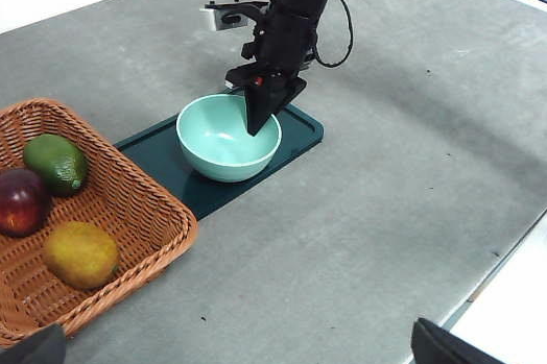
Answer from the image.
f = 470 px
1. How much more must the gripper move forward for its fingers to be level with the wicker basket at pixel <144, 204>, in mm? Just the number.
349
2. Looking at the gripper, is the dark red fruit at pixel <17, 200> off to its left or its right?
left
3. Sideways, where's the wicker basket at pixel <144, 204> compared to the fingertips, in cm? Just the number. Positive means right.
-9.9
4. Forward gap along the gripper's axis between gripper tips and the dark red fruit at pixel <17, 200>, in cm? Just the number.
33.0
